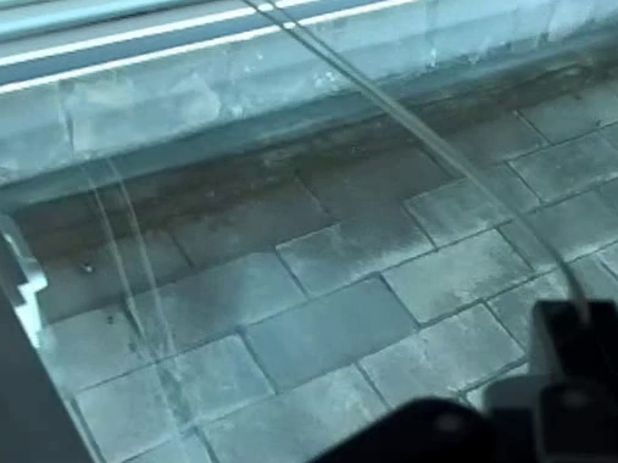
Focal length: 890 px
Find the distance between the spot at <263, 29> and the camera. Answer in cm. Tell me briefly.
61.6 cm.
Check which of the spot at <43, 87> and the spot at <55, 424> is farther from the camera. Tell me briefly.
The spot at <43, 87> is further away.
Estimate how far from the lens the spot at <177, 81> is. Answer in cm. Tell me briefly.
About 61.5 cm.
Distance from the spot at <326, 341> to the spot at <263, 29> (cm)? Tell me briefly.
Approximately 150.2 cm.
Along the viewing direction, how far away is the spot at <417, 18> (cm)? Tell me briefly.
It's 70.3 cm away.
